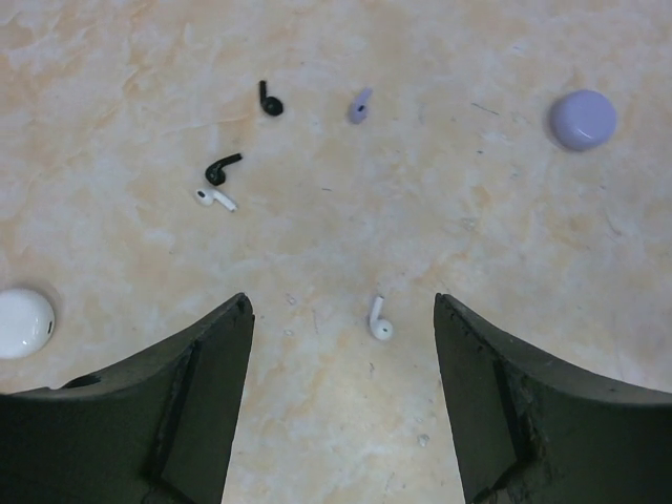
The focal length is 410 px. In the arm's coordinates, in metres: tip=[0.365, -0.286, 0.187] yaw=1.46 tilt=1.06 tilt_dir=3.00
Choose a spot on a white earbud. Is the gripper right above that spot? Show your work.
White earbud: at (376, 321)
Where the gripper would land: (337, 318)
Error right in the picture ≈ 0.029 m
Error up in the picture ≈ -0.003 m
Picture right, in the arm's axes = (cos(yaw), sin(yaw)) = (cos(1.46), sin(1.46)) = (0.111, 0.994)
Picture up, in the arm's axes = (-sin(yaw), cos(yaw)) = (-0.994, 0.111)
Move = error right * picture right + error up * picture up = 0.029 * (0.111, 0.994) + (-0.003) * (-0.994, 0.111) = (0.006, 0.028) m
Target = tip + move = (0.365, -0.286) + (0.006, 0.028) = (0.371, -0.258) m
Length of the move = sqrt(0.006^2 + 0.028^2) = 0.029 m
Lined up (within 0.02 m)? 0.029 >= 0.02, so no
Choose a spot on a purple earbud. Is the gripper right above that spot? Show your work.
Purple earbud: at (359, 105)
Where the gripper would land: (337, 318)
Error right in the picture ≈ 0.018 m
Error up in the picture ≈ 0.166 m
Picture right, in the arm's axes = (cos(yaw), sin(yaw)) = (cos(1.46), sin(1.46)) = (0.111, 0.994)
Picture up, in the arm's axes = (-sin(yaw), cos(yaw)) = (-0.994, 0.111)
Move = error right * picture right + error up * picture up = 0.018 * (0.111, 0.994) + 0.166 * (-0.994, 0.111) = (-0.163, 0.036) m
Target = tip + move = (0.365, -0.286) + (-0.163, 0.036) = (0.202, -0.250) m
Length of the move = sqrt((-0.163)^2 + 0.036^2) = 0.167 m
Lined up (within 0.02 m)? 0.167 >= 0.02, so no
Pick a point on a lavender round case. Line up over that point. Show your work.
Lavender round case: at (583, 119)
Where the gripper would land: (337, 318)
Error right in the picture ≈ 0.200 m
Error up in the picture ≈ 0.159 m
Picture right, in the arm's axes = (cos(yaw), sin(yaw)) = (cos(1.46), sin(1.46)) = (0.111, 0.994)
Picture up, in the arm's axes = (-sin(yaw), cos(yaw)) = (-0.994, 0.111)
Move = error right * picture right + error up * picture up = 0.200 * (0.111, 0.994) + 0.159 * (-0.994, 0.111) = (-0.136, 0.216) m
Target = tip + move = (0.365, -0.286) + (-0.136, 0.216) = (0.229, -0.070) m
Length of the move = sqrt((-0.136)^2 + 0.216^2) = 0.255 m
Lined up before moving (within 0.02 m)? 0.255 >= 0.02, so no
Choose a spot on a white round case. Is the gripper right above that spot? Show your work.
White round case: at (23, 321)
Where the gripper would land: (337, 318)
Error right in the picture ≈ -0.220 m
Error up in the picture ≈ -0.002 m
Picture right, in the arm's axes = (cos(yaw), sin(yaw)) = (cos(1.46), sin(1.46)) = (0.111, 0.994)
Picture up, in the arm's axes = (-sin(yaw), cos(yaw)) = (-0.994, 0.111)
Move = error right * picture right + error up * picture up = -0.220 * (0.111, 0.994) + (-0.002) * (-0.994, 0.111) = (-0.022, -0.219) m
Target = tip + move = (0.365, -0.286) + (-0.022, -0.219) = (0.343, -0.505) m
Length of the move = sqrt((-0.022)^2 + (-0.219)^2) = 0.220 m
Lined up (within 0.02 m)? 0.220 >= 0.02, so no
